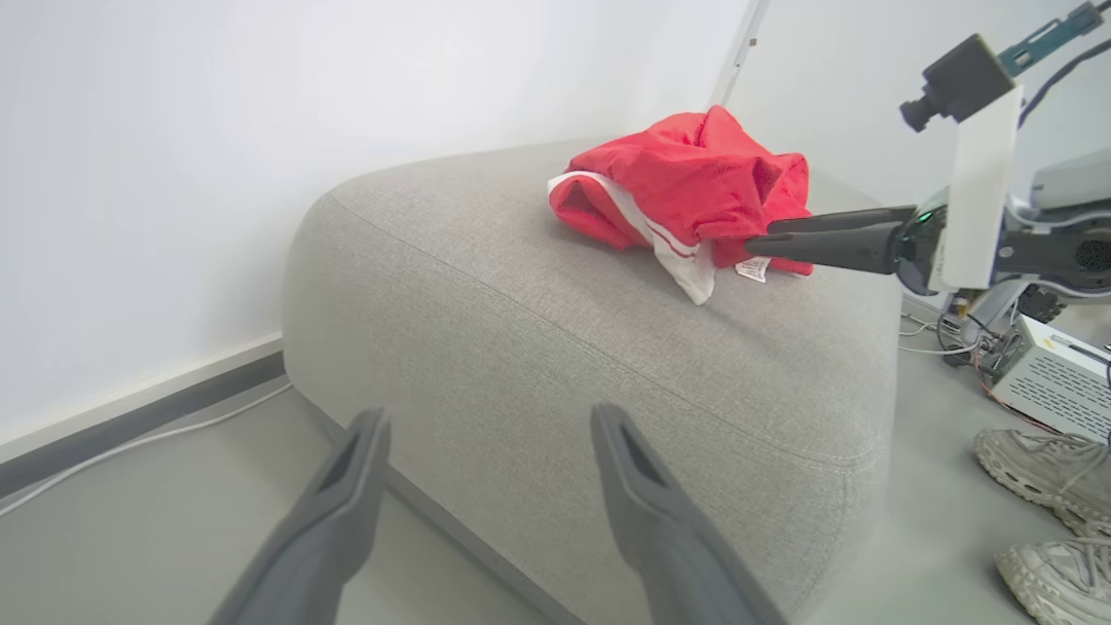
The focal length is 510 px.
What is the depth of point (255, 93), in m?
0.493
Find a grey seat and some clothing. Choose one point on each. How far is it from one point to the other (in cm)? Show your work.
Grey seat: pixel (541, 321), depth ≈ 36.6 cm
Clothing: pixel (684, 182), depth ≈ 35.8 cm
Difference in the image plane ≈ 14.2 cm
Depth difference = 36.6 − 35.8 = 0.8 cm
Distance = √(difference in the image plane² + depth difference²) = √(14.2² + 0.8²) = 14.2 cm
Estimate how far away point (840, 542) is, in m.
0.308
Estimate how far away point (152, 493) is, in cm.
53.1
